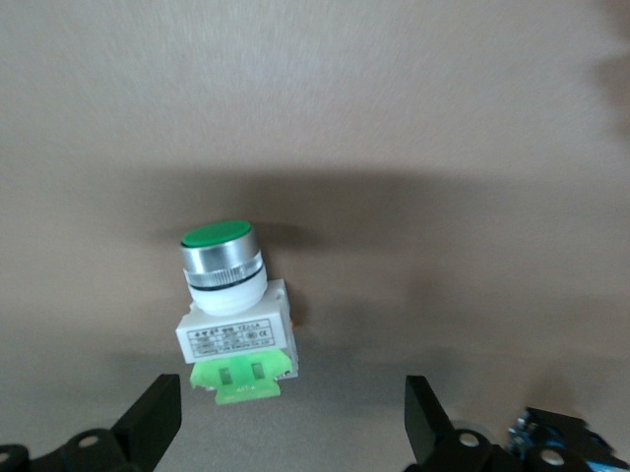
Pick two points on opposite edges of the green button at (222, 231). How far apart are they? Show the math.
Physical size ≈ 2.3 cm
Opposite edges: (182, 242), (250, 225)
Size in the image = sqrt((250 - 182)^2 + (242 - 225)^2) = 70 px
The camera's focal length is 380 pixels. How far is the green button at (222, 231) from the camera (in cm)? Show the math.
Distance from the camera = focal length * physical size / size in the image = 380 * 2.3 / 70 = 12.5 cm
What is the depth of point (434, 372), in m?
0.167
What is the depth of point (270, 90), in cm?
12.5
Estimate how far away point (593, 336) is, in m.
0.165
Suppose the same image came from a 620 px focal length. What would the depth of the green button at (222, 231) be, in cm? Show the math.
Distance from the camera = focal length * physical size / size in the image = 620 * 2.3 / 70 = 20.4 cm
